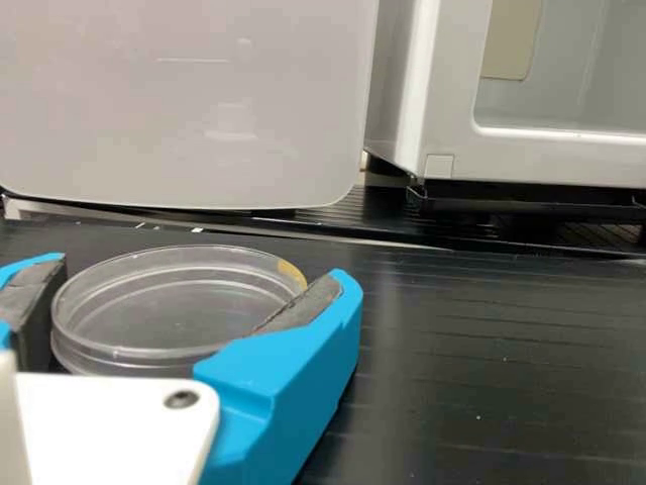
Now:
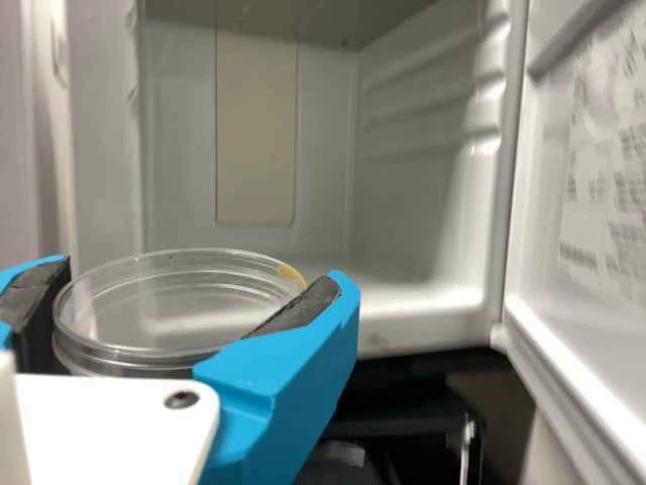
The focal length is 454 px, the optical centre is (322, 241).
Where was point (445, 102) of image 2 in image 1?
out of view
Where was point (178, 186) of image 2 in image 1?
hidden
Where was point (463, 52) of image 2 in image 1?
out of view
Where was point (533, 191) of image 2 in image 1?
out of view
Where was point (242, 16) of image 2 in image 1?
out of view
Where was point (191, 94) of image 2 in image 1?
out of view
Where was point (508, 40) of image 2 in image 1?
out of view
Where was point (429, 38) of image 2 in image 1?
out of view
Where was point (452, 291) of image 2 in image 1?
out of view
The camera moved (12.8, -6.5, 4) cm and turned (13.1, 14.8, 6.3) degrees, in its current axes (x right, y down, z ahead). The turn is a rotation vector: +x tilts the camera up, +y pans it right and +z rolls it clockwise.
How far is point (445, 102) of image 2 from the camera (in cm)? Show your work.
Same point in image 1: out of view, so can't triangulate
Estimated depth ≈ 40.8 cm
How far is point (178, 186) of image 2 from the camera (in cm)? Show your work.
Same point in image 1: hidden, so can't triangulate
Estimated depth ≈ 54.8 cm
